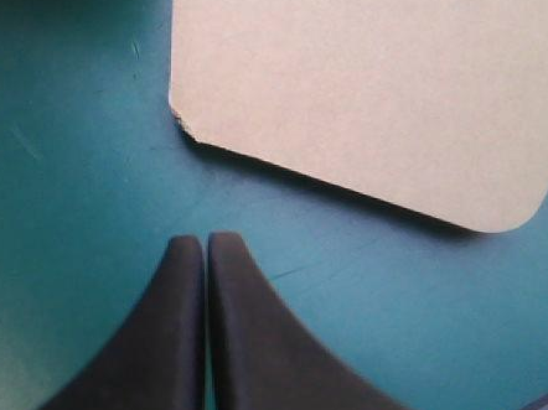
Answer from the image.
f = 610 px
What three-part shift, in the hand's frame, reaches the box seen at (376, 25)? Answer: The gripper-frame move from the fingertips to the box seen at (376, 25) is 6.6 cm right, 2.4 cm up and 12.5 cm forward.
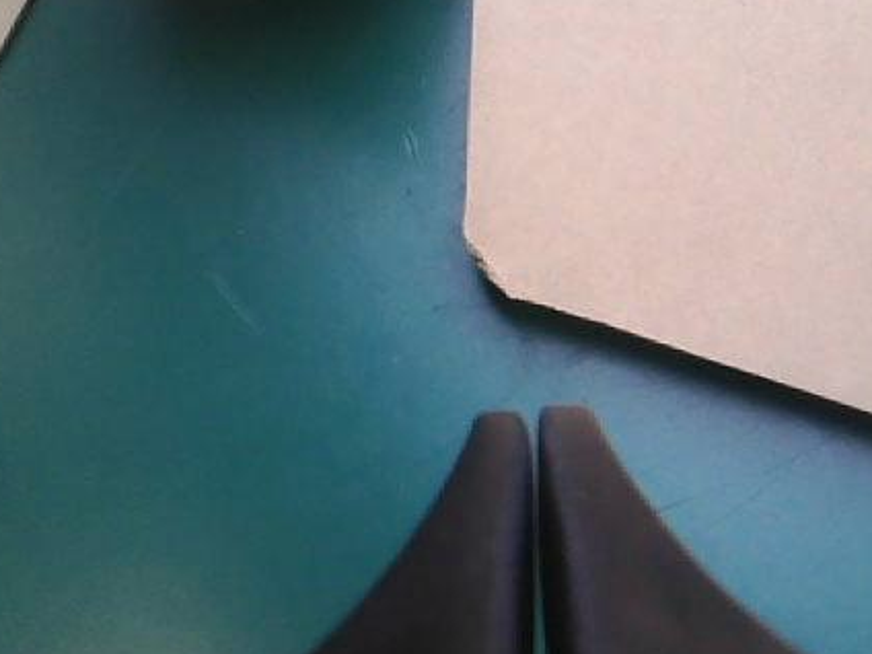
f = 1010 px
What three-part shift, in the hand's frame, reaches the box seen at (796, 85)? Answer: The gripper-frame move from the fingertips to the box seen at (796, 85) is 6.4 cm right, 1.7 cm up and 13.3 cm forward.
